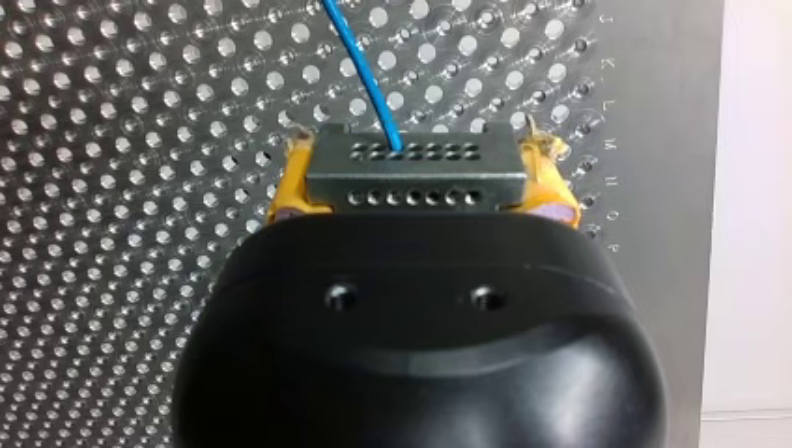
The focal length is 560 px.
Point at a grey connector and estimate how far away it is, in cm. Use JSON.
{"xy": [415, 163], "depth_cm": 12.4}
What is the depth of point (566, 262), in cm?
8.6
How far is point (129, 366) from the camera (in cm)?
40.8
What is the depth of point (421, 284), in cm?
8.2
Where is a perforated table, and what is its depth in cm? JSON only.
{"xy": [141, 187], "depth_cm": 33.5}
